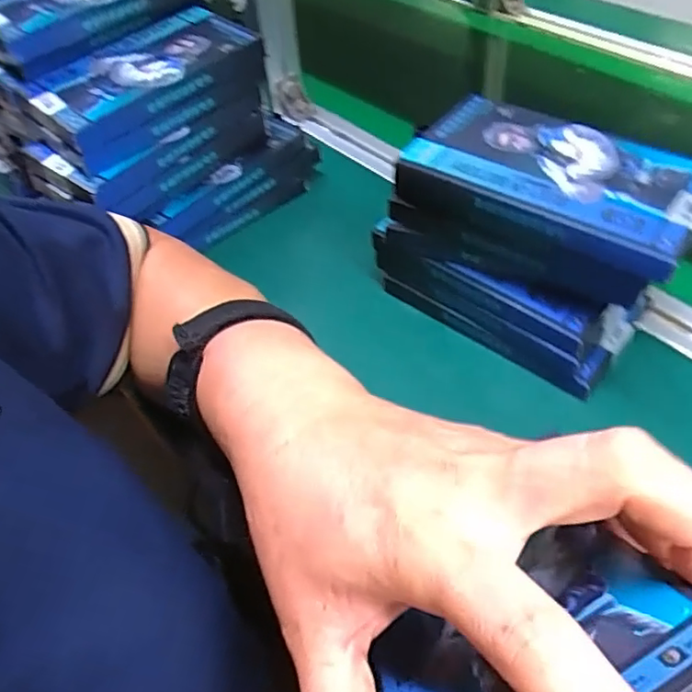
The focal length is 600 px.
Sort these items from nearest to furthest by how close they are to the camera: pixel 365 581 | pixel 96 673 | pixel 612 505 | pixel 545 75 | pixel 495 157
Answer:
pixel 612 505 < pixel 365 581 < pixel 96 673 < pixel 495 157 < pixel 545 75

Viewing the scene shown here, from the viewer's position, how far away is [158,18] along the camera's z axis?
1.524 feet

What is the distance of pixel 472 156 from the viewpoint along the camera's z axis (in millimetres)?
359

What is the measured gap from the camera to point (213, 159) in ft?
1.550

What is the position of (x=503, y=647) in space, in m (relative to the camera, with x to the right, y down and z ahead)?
(0.034, 0.065, 0.130)

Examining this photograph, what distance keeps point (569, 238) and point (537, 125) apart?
3.94 inches

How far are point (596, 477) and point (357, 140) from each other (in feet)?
1.725

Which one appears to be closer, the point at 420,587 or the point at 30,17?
the point at 420,587

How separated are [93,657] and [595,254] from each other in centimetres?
29.8

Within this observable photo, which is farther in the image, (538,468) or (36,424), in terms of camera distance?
(36,424)

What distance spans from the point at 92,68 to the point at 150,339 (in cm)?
24.6

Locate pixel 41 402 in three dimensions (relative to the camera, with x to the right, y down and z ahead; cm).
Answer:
(-13.0, 2.4, 25.4)

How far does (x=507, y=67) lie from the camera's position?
738 mm

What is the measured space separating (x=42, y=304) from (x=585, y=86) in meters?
0.645

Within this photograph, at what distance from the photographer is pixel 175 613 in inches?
10.12

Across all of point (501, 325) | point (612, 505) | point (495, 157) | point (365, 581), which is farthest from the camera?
point (501, 325)

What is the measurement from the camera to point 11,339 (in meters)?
0.256

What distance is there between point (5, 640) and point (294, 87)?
1.869 feet

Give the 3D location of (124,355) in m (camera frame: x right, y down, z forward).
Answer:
(-0.120, 0.005, 0.324)

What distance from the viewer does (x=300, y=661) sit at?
18.0 centimetres

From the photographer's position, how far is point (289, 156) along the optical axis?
0.530 metres

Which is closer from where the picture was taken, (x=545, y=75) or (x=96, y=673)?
(x=96, y=673)

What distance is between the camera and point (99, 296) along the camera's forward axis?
0.989 feet
